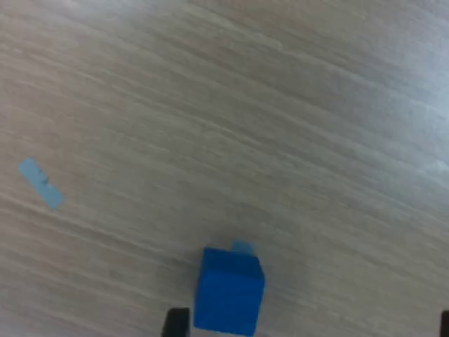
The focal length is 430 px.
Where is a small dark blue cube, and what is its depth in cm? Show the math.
Position in the image: (231, 283)
Edges: (198, 286), (261, 297)
Size in the image = √((261 - 198)² + (297 - 286)²) = 64 px
Real size ≈ 2.6 cm
Distance = focal length × real size / size in the image = 430 × 2.6 / 64 = 17.5 cm
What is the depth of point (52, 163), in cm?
18.5
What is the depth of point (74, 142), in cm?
18.4
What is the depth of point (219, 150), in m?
0.187
